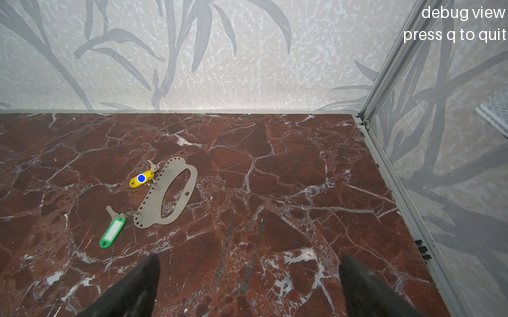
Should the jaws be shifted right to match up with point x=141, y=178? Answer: No
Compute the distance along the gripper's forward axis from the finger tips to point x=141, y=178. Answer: Still 24.9 centimeters.
